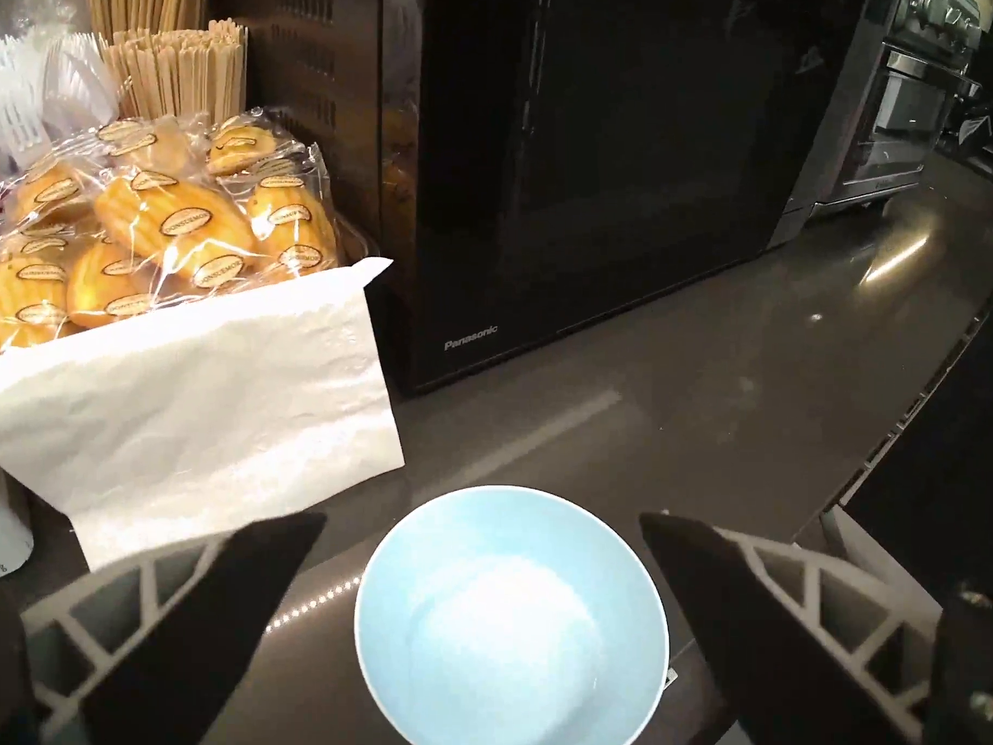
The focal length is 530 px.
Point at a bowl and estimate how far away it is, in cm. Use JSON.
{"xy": [509, 632], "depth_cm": 23.1}
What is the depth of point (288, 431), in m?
0.250
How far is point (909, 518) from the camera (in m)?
1.105
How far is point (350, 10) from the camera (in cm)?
22.4
